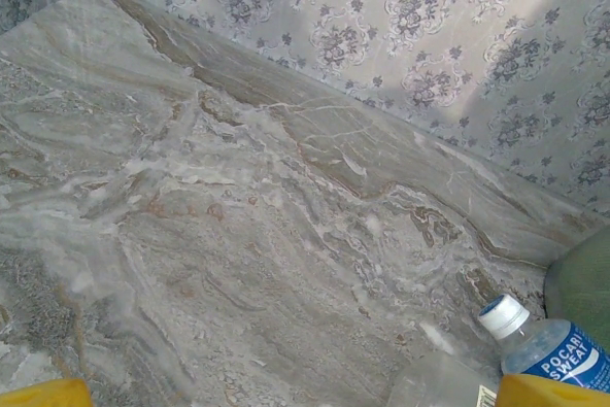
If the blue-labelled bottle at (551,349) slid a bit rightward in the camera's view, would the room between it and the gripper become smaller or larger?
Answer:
larger
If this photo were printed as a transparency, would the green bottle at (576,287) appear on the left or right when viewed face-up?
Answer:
right
